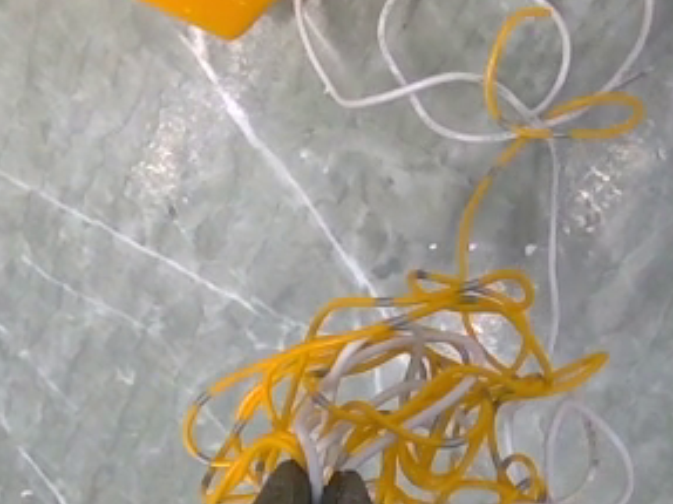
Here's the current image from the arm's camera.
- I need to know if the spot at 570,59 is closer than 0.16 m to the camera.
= no
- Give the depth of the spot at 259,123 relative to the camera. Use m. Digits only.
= 0.252
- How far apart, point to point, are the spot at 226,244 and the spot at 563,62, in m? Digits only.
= 0.103
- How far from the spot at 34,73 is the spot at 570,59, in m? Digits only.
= 0.142
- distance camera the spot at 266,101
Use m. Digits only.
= 0.251
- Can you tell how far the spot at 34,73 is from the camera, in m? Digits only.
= 0.258
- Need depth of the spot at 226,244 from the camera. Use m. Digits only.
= 0.264
